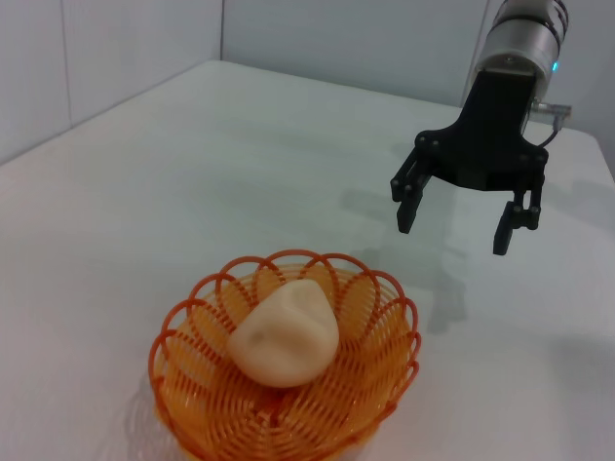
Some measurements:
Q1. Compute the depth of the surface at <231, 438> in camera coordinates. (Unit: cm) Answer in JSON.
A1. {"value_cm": 31.0}

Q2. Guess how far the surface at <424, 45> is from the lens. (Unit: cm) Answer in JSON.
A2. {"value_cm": 87.5}

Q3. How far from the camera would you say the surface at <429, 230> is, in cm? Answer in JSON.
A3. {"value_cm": 55.7}

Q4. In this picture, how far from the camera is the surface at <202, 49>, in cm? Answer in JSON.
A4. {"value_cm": 89.5}

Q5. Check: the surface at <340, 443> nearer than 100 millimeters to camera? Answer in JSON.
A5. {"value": false}

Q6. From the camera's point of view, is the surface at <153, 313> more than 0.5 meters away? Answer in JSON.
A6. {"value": false}

